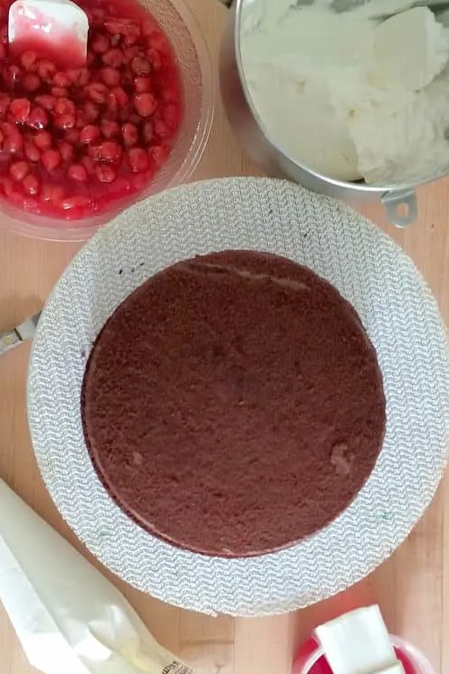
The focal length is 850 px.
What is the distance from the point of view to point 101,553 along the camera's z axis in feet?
2.72

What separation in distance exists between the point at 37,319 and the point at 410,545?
469mm

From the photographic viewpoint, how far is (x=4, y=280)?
0.88 metres

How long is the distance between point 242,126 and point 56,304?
25 cm

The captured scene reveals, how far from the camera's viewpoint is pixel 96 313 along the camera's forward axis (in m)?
0.81

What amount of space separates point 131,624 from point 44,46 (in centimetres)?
57

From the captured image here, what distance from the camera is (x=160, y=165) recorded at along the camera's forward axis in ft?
2.83

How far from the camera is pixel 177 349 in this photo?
2.57ft

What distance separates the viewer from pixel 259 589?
0.84 m

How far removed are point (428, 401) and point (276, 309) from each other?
188 mm

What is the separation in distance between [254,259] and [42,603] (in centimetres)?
39

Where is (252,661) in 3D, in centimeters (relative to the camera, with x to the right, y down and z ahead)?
(3, 34, 91)

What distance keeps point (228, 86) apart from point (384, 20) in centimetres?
16

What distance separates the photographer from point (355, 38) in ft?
2.60

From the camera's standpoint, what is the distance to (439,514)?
0.93 m

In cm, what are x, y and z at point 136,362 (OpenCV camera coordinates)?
(-8, 2, 78)

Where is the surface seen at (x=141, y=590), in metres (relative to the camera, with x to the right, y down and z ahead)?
(-0.08, 0.25, 0.84)

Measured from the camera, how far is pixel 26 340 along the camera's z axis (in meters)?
0.86
